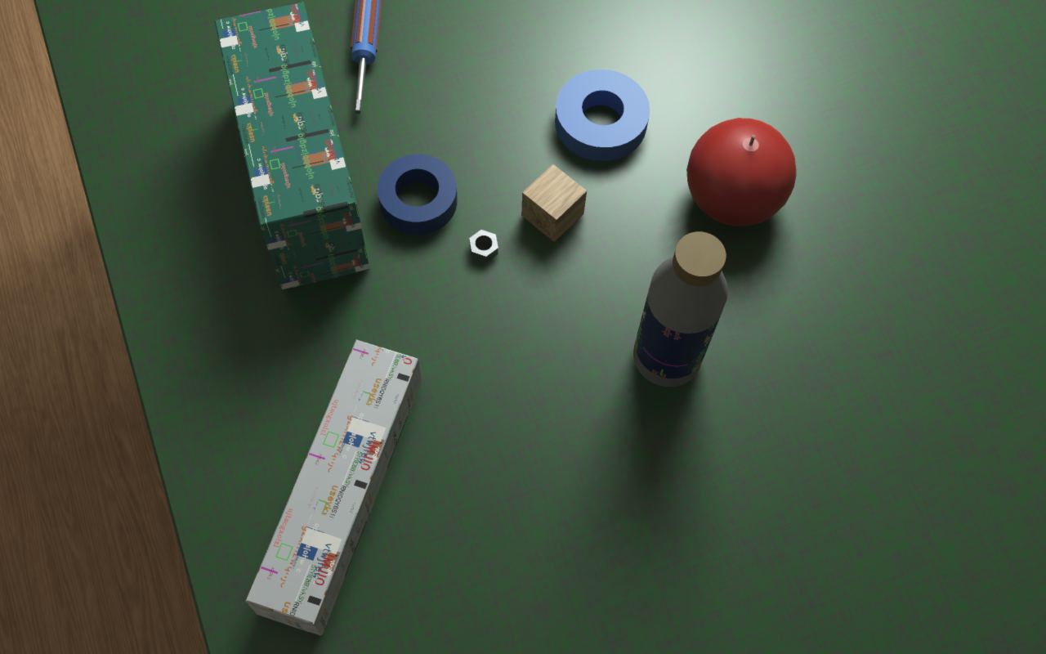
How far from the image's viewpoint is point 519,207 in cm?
89.5

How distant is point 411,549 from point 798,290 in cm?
33.3

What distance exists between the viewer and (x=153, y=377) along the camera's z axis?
32.71 inches

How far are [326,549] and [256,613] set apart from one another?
2.64 inches

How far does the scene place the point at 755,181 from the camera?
83.3 cm

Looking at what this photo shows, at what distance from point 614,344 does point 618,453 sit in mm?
81

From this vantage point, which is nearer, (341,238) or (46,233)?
(341,238)

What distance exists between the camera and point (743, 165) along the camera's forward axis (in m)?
0.83

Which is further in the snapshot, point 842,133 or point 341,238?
point 842,133

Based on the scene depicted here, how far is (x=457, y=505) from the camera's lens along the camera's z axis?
2.616 feet

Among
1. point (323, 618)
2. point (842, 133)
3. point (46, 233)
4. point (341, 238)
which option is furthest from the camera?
point (46, 233)

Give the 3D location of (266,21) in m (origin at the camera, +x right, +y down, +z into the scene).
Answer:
(-0.180, -0.214, 0.845)

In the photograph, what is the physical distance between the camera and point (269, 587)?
0.73m

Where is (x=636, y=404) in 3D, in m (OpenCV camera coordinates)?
(0.079, 0.053, 0.831)

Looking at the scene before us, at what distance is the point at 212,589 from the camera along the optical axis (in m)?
0.77

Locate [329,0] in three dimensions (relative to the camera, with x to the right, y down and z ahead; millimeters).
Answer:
(-156, -263, 972)

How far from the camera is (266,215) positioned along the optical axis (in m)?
0.78

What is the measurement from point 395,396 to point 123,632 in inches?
30.06

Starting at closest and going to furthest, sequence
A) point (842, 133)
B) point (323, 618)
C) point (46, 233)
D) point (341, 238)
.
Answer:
point (323, 618) < point (341, 238) < point (842, 133) < point (46, 233)

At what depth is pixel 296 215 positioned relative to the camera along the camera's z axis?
0.78 meters

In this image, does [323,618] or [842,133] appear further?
[842,133]

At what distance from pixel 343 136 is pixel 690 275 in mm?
334

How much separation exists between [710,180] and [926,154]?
19.7 cm
